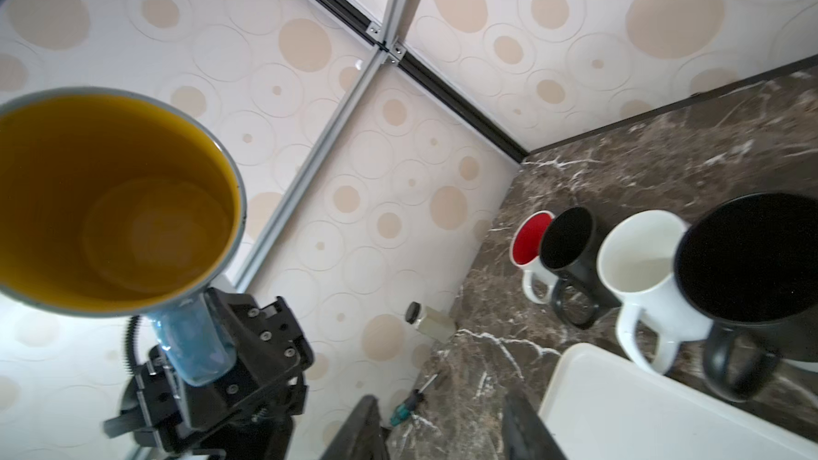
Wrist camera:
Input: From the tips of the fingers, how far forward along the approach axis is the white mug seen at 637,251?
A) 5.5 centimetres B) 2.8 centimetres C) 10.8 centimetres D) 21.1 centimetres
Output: D)
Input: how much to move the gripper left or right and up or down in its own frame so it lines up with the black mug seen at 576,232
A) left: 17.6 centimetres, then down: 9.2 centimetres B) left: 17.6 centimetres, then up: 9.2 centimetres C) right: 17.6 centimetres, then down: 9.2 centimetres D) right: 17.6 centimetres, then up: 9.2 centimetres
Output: C)
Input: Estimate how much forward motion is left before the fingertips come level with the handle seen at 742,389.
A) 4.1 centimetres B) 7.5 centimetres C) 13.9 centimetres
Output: B)
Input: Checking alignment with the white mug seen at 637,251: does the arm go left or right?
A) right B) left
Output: A)
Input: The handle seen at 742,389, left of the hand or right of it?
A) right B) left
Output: A)
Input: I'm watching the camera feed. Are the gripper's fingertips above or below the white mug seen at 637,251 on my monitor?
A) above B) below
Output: B)
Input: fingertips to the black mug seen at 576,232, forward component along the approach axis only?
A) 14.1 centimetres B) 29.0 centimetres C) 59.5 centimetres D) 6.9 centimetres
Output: B)
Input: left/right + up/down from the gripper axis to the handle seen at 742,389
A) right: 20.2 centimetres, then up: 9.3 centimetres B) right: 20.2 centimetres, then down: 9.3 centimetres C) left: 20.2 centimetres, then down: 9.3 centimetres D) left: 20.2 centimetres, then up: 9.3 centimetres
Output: B)
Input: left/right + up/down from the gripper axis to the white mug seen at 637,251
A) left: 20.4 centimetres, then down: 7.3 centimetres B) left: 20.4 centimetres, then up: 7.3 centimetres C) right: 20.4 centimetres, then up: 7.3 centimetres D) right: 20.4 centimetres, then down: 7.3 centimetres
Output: D)
